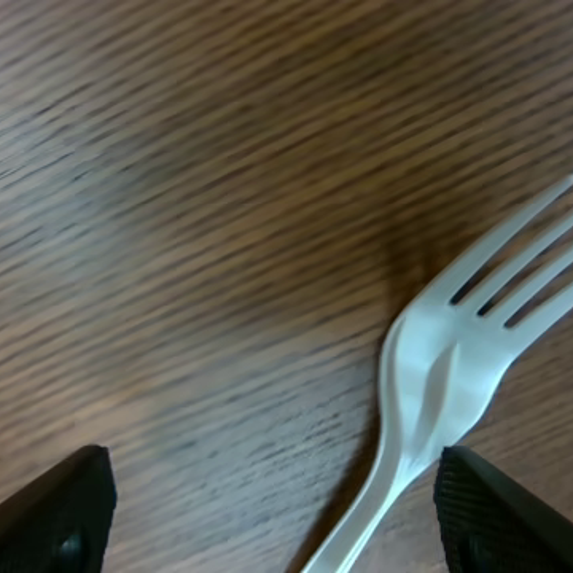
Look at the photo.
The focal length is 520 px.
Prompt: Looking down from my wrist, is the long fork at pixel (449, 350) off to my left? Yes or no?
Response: no

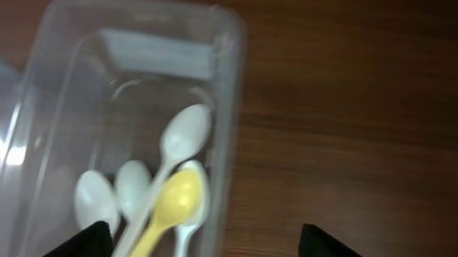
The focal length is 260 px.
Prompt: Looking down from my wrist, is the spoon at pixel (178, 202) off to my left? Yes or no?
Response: yes

